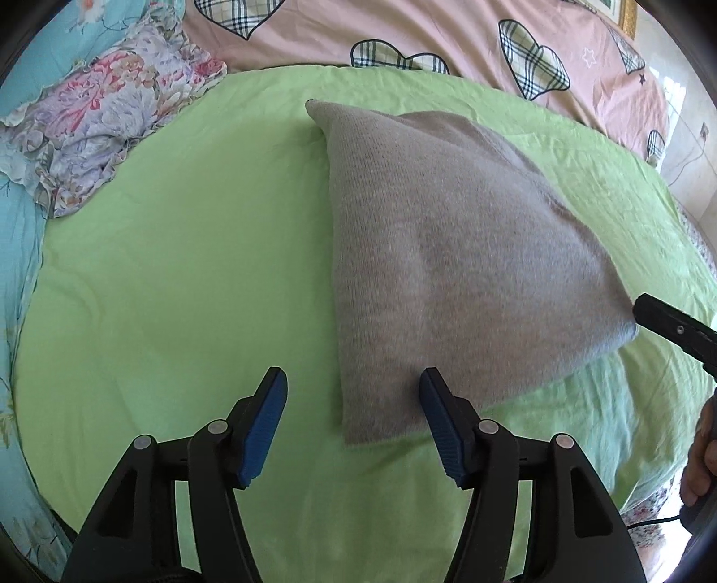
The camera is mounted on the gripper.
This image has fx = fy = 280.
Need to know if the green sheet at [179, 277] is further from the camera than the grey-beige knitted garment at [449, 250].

yes

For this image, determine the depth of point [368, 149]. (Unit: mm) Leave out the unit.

154

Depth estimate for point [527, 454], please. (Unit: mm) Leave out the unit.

64

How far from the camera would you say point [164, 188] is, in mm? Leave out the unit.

229

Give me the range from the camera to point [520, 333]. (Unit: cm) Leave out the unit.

13.1

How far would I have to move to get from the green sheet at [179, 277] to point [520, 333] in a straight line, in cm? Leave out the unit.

22.6

